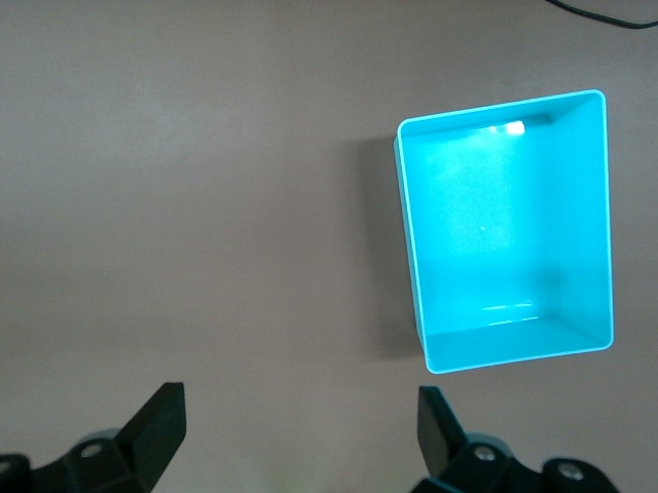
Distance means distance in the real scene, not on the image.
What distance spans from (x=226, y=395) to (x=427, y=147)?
1.596 feet

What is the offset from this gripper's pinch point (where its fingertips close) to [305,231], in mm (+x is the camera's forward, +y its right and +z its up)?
(420, -27, 84)

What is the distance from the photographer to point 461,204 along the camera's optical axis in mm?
574

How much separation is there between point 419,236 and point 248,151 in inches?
10.86

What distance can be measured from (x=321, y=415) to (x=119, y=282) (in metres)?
0.373

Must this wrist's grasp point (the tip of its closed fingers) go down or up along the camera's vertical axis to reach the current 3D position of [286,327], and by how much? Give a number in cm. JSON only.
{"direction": "down", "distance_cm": 6.1}

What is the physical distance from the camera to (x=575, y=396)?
62.5 centimetres

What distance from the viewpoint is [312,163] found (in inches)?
22.34

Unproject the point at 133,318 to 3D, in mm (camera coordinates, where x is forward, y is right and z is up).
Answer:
(607, -304, -109)

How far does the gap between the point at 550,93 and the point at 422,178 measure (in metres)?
0.212

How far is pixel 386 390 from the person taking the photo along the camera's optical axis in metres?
0.624

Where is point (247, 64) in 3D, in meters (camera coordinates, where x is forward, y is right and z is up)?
(0.545, -0.116, 0.254)

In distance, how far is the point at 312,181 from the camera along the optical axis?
0.572 m

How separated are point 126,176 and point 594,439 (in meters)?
0.833

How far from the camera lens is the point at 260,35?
53.9cm

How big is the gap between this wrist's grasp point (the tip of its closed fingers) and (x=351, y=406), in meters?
0.505

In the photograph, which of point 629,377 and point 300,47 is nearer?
point 300,47

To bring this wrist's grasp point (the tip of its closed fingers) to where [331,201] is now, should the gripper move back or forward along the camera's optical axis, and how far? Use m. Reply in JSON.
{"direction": "forward", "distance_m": 0.413}

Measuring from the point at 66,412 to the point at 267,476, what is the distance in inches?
13.42

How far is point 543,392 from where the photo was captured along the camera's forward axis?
62.3 cm

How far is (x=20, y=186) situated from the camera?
57.5 cm

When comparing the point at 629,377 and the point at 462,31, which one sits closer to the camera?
the point at 462,31

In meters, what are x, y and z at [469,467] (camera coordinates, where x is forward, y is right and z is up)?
(0.099, 0.034, -0.055)

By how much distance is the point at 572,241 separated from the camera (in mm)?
563
